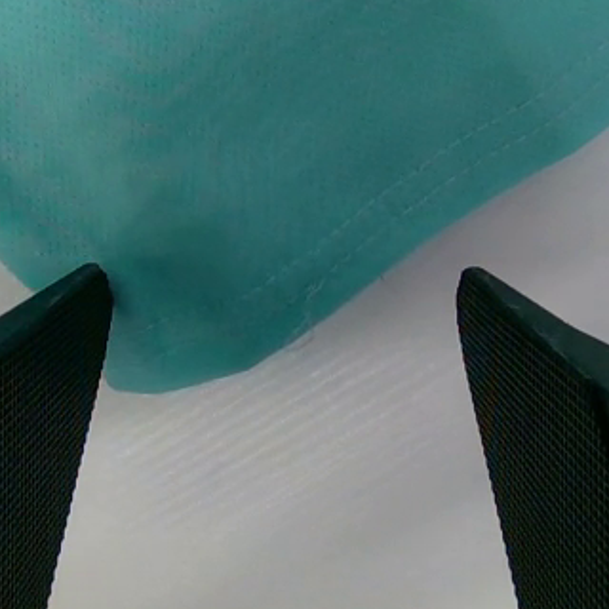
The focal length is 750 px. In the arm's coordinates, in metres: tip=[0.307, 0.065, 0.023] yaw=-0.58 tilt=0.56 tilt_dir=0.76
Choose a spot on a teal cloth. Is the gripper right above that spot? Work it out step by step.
Teal cloth: at (210, 16)
Where the gripper would land: (273, 270)
Offset right in the image: about -0.012 m
Offset up in the image: about 0.052 m
Image right, in the arm's axes = (cos(yaw), sin(yaw)) = (cos(-0.58), sin(-0.58)) = (0.836, -0.548)
Image up, in the arm's axes = (-sin(yaw), cos(yaw)) = (0.548, 0.836)
Move = offset right * image right + offset up * image up = -0.012 * (0.836, -0.548) + 0.052 * (0.548, 0.836) = (0.018, 0.050) m
Target = tip + move = (0.307, 0.065) + (0.018, 0.050) = (0.325, 0.115) m
Length of the move = sqrt(0.018^2 + 0.050^2) = 0.053 m
Lined up (within 0.02 m)? 0.053 >= 0.02, so no
